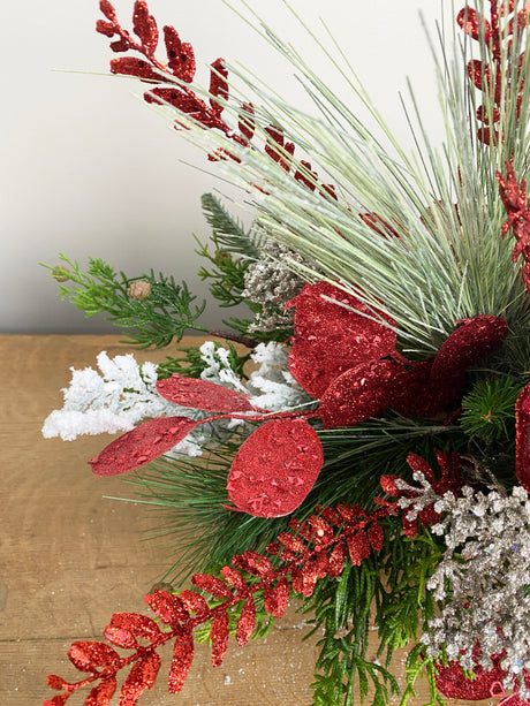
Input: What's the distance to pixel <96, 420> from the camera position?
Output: 67.3 cm
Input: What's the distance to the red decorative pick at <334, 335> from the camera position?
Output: 60.8 cm
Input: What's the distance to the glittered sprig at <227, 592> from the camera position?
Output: 57.7 cm
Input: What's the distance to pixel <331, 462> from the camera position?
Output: 66.4 cm
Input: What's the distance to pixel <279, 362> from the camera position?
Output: 71.2 cm
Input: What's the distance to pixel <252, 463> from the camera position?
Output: 56.7 cm
